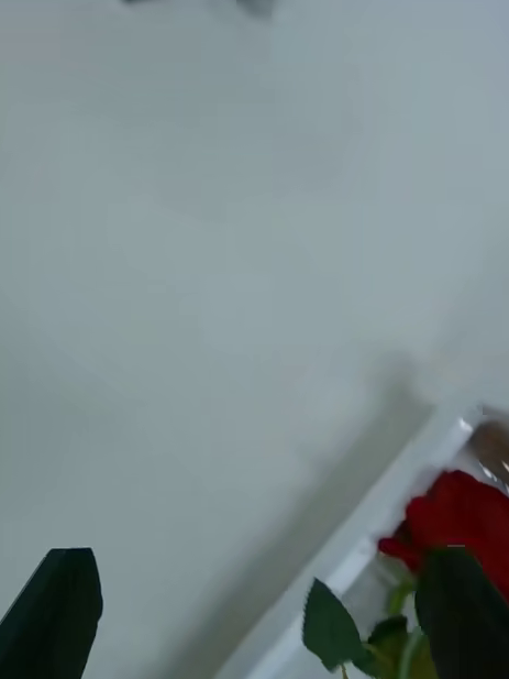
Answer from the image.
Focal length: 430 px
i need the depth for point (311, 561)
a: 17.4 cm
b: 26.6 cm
b: 26.6 cm
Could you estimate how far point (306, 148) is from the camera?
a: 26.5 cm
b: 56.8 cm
a: 26.5 cm
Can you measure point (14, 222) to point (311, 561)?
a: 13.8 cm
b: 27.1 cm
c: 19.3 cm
b: 27.1 cm
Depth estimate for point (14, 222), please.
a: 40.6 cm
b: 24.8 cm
b: 24.8 cm
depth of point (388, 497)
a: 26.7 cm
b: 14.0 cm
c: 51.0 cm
a: 26.7 cm
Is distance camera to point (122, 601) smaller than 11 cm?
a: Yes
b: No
b: No
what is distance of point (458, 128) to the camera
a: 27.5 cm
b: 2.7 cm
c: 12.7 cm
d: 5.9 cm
a: 27.5 cm
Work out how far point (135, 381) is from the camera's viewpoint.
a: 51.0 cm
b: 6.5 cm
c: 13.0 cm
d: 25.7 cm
d: 25.7 cm
